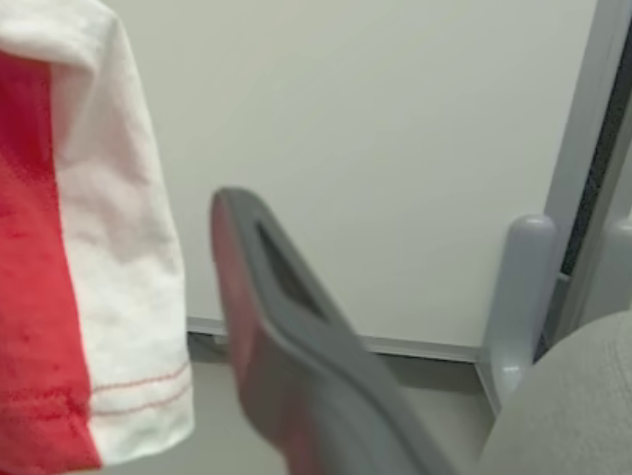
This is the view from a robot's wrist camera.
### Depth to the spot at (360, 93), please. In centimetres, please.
75.0

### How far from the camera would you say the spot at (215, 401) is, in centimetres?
88.0

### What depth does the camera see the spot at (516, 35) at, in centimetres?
73.0

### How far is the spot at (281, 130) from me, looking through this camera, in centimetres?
76.5

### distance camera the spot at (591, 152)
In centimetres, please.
79.9

